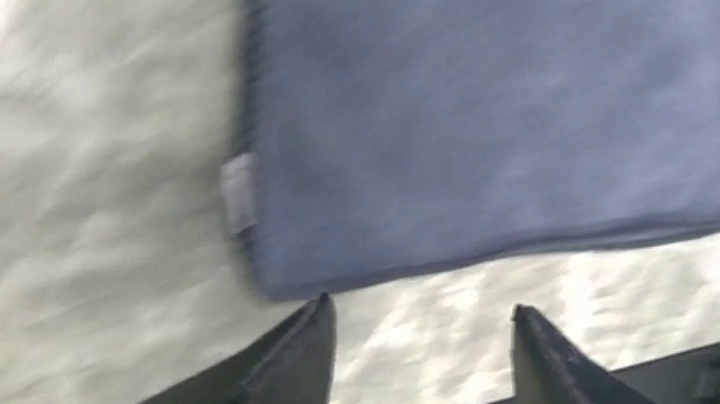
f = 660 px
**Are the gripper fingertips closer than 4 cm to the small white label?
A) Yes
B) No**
B

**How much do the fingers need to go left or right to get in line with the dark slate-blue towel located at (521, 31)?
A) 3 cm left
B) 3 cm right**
B

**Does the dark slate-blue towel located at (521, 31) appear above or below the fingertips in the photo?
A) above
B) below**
A

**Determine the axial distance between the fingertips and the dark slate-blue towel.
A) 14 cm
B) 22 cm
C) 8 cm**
A

